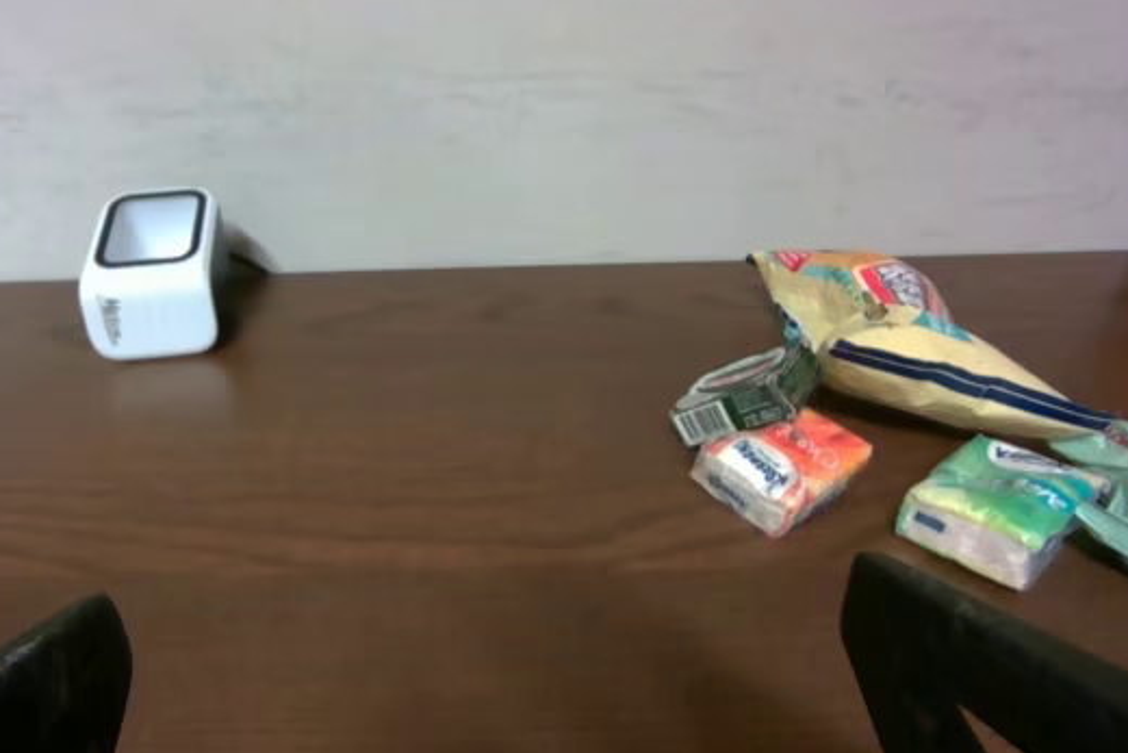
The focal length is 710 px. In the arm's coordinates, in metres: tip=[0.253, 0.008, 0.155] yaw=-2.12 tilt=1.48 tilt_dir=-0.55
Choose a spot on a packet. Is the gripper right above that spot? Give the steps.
Packet: pixel (779, 469)
Spot straight below the gripper: below the picture
Gap right in the picture ≈ 0.144 m
Gap up in the picture ≈ 0.201 m
Picture right, in the arm's axes = (cos(yaw), sin(yaw)) = (cos(-2.12), sin(-2.12)) = (-0.522, -0.853)
Picture up, in the arm's axes = (-sin(yaw), cos(yaw)) = (0.853, -0.522)
Move = gap right × picture right + gap up × picture up = 0.144 × (-0.522, -0.853) + 0.201 × (0.853, -0.522) = (0.096, -0.228) m
New position = tip + move = (0.253, 0.008) + (0.096, -0.228) = (0.349, -0.220) m
Length of the move = √(0.096² + (-0.228)²) = 0.247 m
Lined up (within 0.02 m)? 0.247 ≥ 0.02, so no
